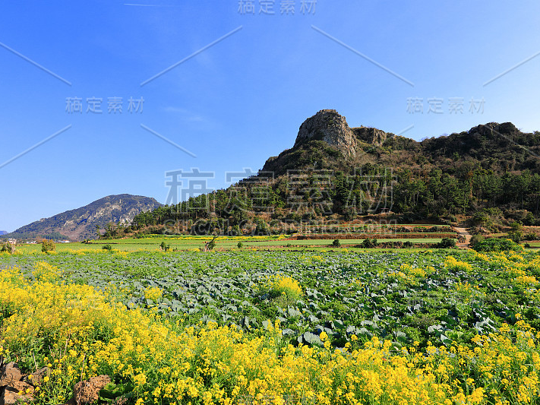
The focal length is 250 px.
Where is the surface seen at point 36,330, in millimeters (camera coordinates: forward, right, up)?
(5515, -4974, -2736)

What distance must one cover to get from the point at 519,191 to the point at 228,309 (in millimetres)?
104522

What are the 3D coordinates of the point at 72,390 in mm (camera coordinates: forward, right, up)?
(4262, -3260, -3131)

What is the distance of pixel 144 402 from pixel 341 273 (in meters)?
12.1

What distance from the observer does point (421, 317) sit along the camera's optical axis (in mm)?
7527

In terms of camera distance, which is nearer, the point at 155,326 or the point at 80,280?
the point at 155,326

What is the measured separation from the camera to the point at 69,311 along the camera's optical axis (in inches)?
245

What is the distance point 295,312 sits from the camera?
7872mm

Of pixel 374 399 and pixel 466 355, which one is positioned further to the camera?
pixel 466 355

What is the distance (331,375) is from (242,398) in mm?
1402

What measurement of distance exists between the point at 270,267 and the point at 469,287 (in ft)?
34.8

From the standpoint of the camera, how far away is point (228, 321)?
725cm

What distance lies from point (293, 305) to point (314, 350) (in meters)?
3.80

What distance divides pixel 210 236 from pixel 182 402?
222ft

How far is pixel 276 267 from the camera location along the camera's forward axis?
1686 cm

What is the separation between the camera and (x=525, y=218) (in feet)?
205

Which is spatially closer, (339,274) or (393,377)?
(393,377)

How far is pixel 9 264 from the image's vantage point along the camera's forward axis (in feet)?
54.7

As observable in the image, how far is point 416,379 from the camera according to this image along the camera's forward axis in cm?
362

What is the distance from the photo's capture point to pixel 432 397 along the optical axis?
3.54 meters

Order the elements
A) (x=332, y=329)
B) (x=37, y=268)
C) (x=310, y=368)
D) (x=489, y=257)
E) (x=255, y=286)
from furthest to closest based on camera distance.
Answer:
(x=489, y=257), (x=37, y=268), (x=255, y=286), (x=332, y=329), (x=310, y=368)

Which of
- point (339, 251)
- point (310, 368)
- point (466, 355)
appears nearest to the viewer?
point (310, 368)

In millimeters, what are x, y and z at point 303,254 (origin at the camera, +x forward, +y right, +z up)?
(27399, 3709, -5721)
